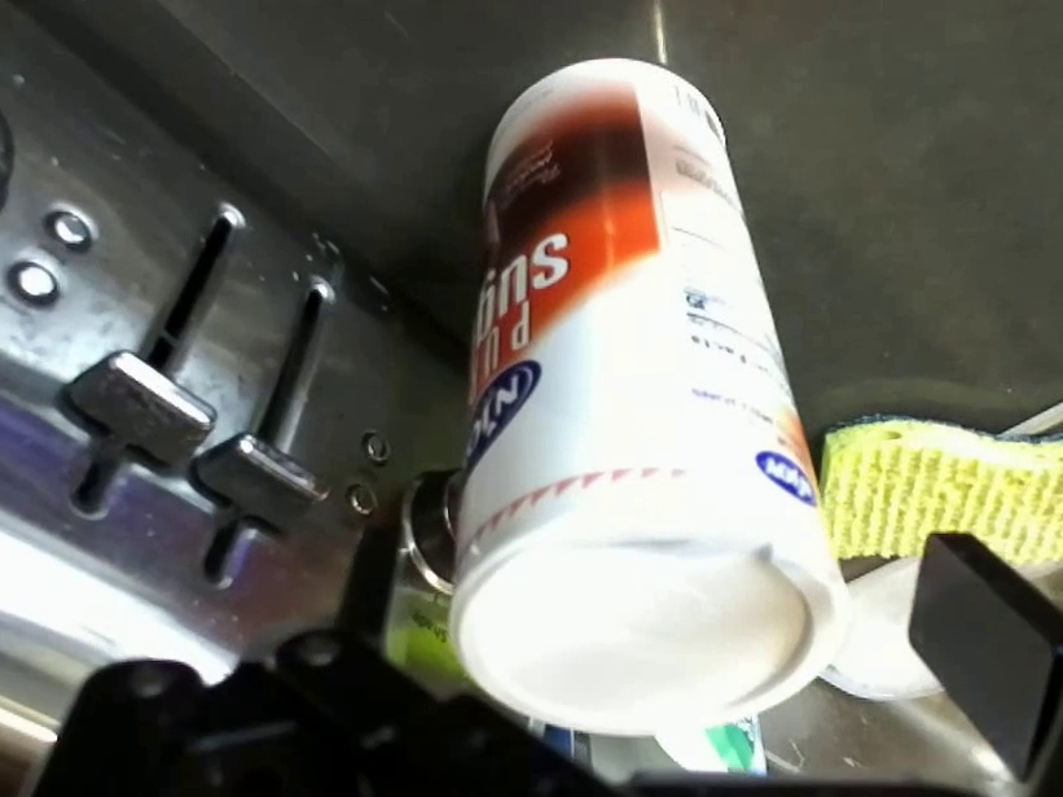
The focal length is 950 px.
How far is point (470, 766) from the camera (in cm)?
8.8
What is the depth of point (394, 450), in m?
0.28
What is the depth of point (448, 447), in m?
0.30
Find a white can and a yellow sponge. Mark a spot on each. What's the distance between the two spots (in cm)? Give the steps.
White can: at (648, 581), depth ≈ 17.5 cm
Yellow sponge: at (923, 477), depth ≈ 38.6 cm
Offset across the image ≈ 14.8 cm
Depth offset = 38.6 − 17.5 = 21.1 cm
Straight-line distance = √(offset across the image² + depth offset²) = √(14.8² + 21.1²) = 25.8 cm
